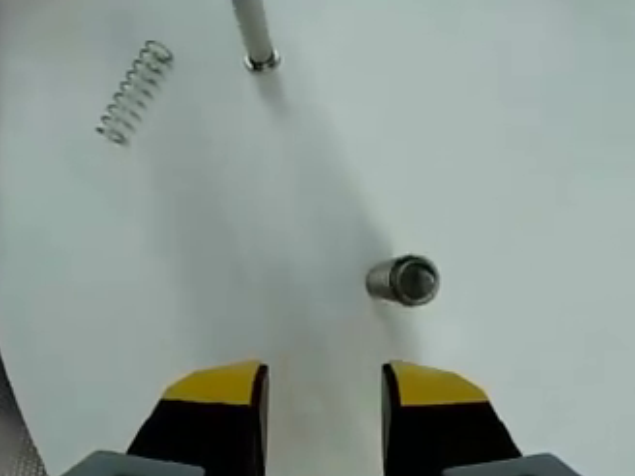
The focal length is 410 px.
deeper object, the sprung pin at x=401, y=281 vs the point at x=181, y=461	sprung pin at x=401, y=281
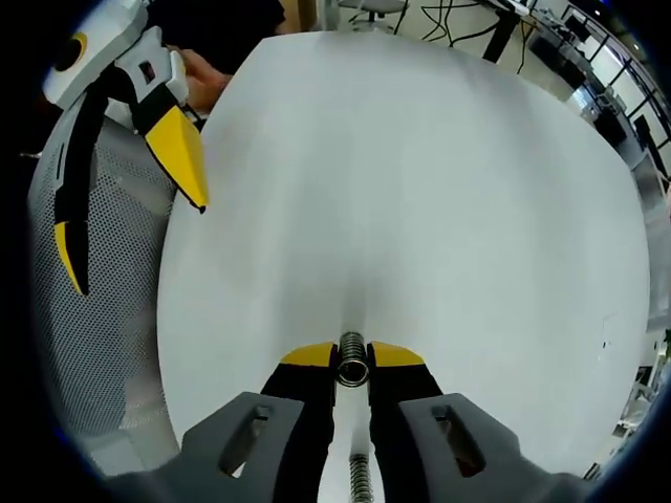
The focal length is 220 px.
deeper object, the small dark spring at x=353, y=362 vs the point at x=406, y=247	point at x=406, y=247
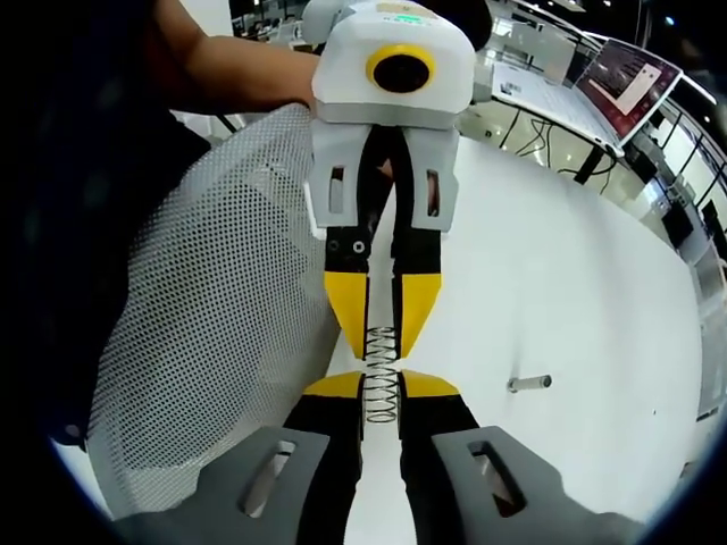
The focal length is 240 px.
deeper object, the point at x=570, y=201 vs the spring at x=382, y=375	point at x=570, y=201
